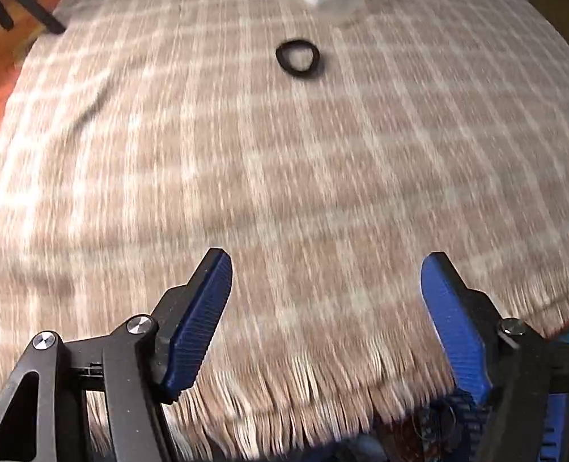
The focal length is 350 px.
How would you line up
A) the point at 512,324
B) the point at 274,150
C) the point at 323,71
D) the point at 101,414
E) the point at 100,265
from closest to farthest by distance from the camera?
the point at 512,324 < the point at 101,414 < the point at 100,265 < the point at 274,150 < the point at 323,71

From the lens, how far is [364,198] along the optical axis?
19.8 cm

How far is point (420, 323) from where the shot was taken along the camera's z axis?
173 mm

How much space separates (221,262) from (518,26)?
440 mm

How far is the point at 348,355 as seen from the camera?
167mm

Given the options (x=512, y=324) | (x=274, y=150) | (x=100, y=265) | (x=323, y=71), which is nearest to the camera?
(x=512, y=324)

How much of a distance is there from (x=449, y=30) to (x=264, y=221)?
10.58 inches

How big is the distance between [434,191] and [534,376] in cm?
16.1

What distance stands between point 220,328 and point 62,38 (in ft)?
0.988

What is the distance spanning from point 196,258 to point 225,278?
0.236 ft

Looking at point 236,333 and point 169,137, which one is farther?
point 169,137

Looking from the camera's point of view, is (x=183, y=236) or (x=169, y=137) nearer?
(x=183, y=236)

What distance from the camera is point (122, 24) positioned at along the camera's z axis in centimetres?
25.5

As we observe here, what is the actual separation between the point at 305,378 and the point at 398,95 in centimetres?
19.9

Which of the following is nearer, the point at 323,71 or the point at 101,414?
the point at 101,414

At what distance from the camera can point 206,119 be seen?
0.215m

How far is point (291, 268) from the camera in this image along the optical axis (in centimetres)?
18.3

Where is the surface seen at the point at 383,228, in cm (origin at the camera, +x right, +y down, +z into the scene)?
(5.5, -0.1, 19.2)

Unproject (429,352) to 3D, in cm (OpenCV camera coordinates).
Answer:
(7.4, 6.8, 16.8)

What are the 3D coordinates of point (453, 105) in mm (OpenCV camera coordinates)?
(129, -94, 232)

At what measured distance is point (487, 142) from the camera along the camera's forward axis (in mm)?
218

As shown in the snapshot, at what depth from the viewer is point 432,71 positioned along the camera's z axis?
9.67 inches

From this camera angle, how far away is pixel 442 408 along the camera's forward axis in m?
0.374
